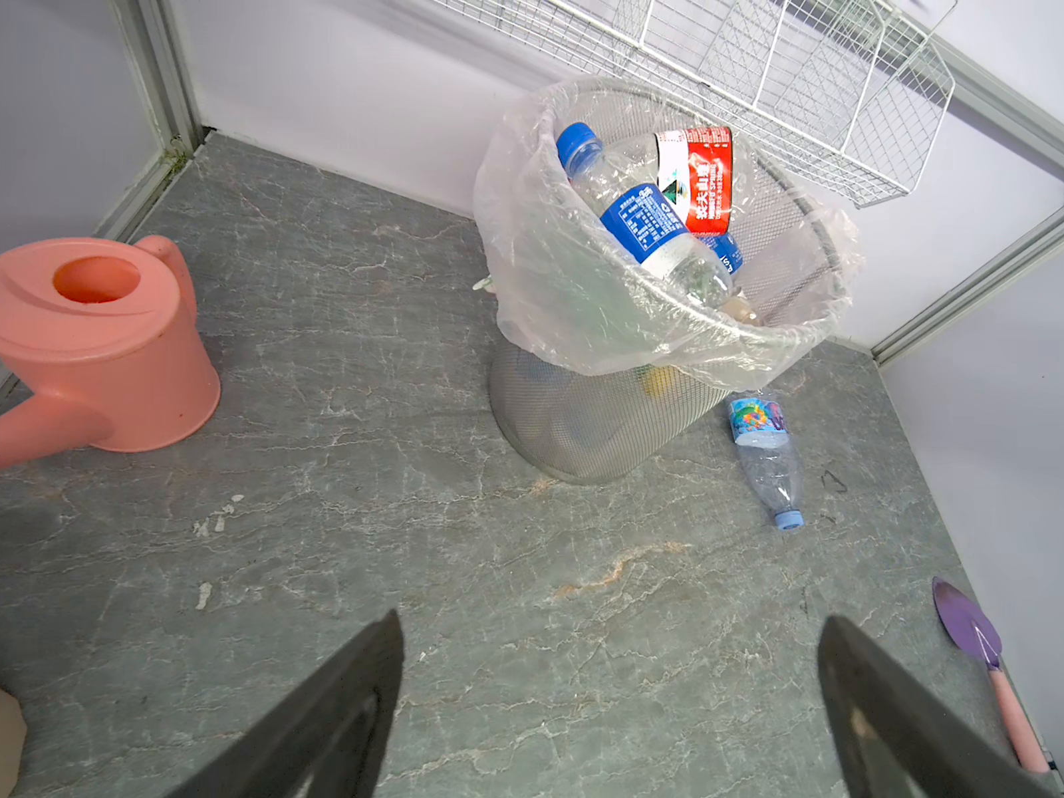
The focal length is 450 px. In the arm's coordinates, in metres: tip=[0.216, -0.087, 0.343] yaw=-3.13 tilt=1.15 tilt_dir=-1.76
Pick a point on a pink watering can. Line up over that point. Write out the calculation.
Pink watering can: pixel (92, 346)
Going straight down, the gripper lands at: (413, 721)
Error right in the image ≈ -0.239 m
Error up in the image ≈ 0.168 m
Image right, in the arm's axes = (cos(yaw), sin(yaw)) = (cos(-3.13), sin(-3.13)) = (-1.000, -0.012)
Image up, in the arm's axes = (-sin(yaw), cos(yaw)) = (0.012, -1.000)
Move = error right × image right + error up × image up = -0.239 × (-1.000, -0.012) + 0.168 × (0.012, -1.000) = (0.241, -0.165) m
Target = tip + move = (0.216, -0.087) + (0.241, -0.165) = (0.457, -0.252) m
Length of the move = √(0.241² + (-0.165)²) = 0.292 m
Lined up to begin with (within 0.02 m)? 0.292 ≥ 0.02, so no
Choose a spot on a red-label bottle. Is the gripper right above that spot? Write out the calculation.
Red-label bottle: pixel (703, 181)
Going straight down, the gripper lands at: (413, 721)
Error right in the image ≈ 0.117 m
Error up in the image ≈ 0.334 m
Image right, in the arm's axes = (cos(yaw), sin(yaw)) = (cos(-3.13), sin(-3.13)) = (-1.000, -0.012)
Image up, in the arm's axes = (-sin(yaw), cos(yaw)) = (0.012, -1.000)
Move = error right × image right + error up × image up = 0.117 × (-1.000, -0.012) + 0.334 × (0.012, -1.000) = (-0.113, -0.335) m
Target = tip + move = (0.216, -0.087) + (-0.113, -0.335) = (0.103, -0.422) m
Length of the move = √((-0.113)² + (-0.335)²) = 0.354 m
Lined up (within 0.02 m)? 0.354 ≥ 0.02, so no
